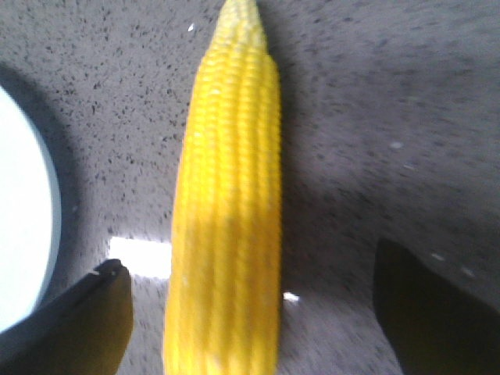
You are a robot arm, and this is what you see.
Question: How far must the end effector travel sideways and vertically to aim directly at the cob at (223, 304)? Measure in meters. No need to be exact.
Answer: Correction is 0.01 m to the left and 0.03 m down.

